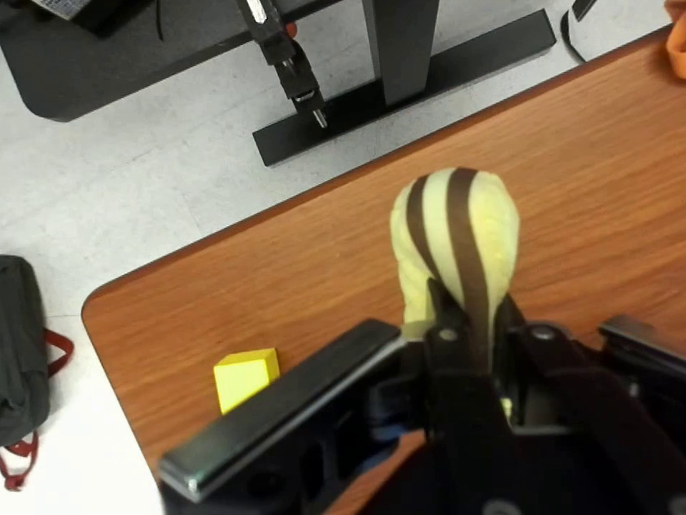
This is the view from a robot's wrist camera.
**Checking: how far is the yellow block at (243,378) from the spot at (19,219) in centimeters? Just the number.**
109.6

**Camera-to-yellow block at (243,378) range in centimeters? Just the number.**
29.2

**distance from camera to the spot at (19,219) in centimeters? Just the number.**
117.4

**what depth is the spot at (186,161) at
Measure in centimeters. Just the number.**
112.3

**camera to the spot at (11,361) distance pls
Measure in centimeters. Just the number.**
107.9

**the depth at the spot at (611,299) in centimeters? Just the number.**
29.3

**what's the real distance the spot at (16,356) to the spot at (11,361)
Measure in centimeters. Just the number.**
1.3

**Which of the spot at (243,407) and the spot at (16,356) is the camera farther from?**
spot at (16,356)

